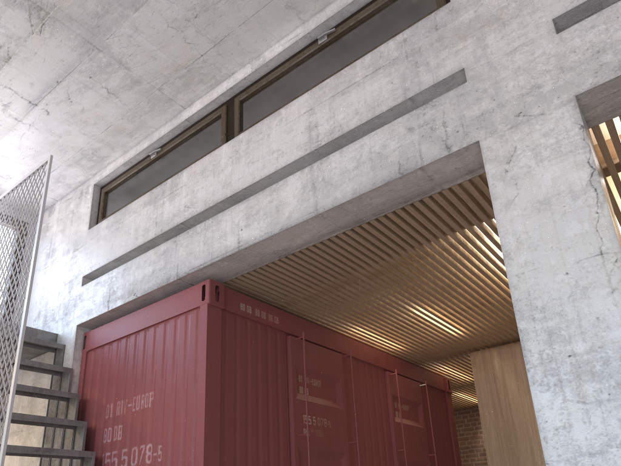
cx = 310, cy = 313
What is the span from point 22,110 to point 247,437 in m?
3.88

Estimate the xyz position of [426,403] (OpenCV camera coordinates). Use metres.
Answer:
(1.59, 1.25, 7.32)

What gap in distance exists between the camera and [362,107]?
3.77 metres

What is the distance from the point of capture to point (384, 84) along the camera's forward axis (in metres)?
3.69

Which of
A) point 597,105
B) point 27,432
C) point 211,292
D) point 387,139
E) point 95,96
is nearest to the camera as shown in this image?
point 597,105

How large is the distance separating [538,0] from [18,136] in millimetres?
5010

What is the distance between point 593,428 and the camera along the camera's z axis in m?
2.34

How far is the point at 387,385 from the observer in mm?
6543

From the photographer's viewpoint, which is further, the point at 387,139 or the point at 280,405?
the point at 280,405

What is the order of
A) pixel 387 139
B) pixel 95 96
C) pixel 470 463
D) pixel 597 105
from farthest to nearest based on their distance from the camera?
pixel 470 463 > pixel 95 96 > pixel 387 139 > pixel 597 105

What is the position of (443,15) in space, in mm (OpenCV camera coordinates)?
(880, -1976, 3531)

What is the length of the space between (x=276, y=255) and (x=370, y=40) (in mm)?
1792

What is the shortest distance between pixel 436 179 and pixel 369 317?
2449 mm

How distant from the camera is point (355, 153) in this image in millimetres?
3691

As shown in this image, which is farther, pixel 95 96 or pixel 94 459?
pixel 95 96

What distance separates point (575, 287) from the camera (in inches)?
100

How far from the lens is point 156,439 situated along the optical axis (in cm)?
439

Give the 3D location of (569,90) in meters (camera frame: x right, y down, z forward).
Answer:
(1.38, -1.19, 2.84)

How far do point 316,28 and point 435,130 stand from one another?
175 cm

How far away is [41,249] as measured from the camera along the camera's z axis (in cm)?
657

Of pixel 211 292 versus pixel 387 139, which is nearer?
pixel 387 139

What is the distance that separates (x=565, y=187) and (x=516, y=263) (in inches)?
17.6

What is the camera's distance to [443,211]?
383 centimetres
